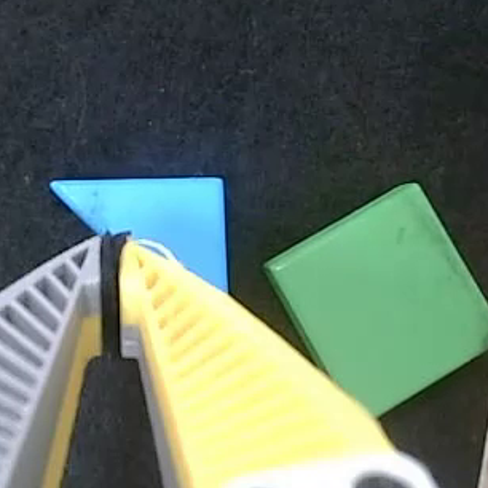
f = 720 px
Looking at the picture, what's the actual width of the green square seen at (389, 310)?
0.035 m.
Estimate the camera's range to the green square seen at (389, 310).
0.141 m.
